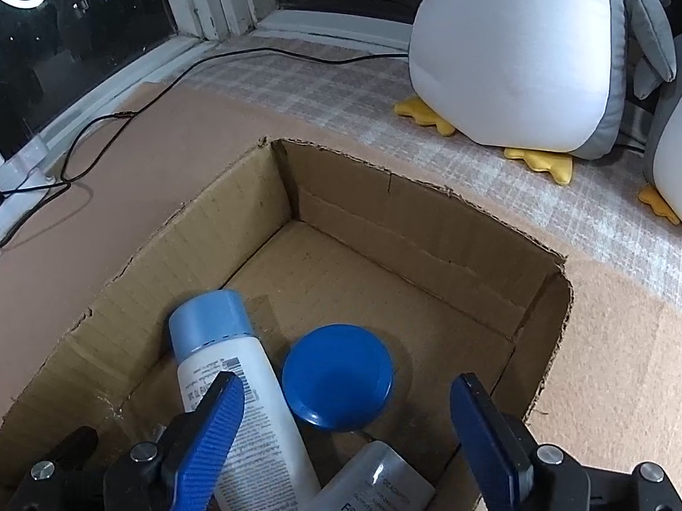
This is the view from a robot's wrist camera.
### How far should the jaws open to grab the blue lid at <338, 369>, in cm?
4.9 centimetres.

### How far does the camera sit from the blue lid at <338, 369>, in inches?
6.4 inches.

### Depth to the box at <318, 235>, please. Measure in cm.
22.6 centimetres.

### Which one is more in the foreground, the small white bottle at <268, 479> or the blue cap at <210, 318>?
The small white bottle.

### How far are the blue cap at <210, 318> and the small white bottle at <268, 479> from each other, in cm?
8.0 centimetres.

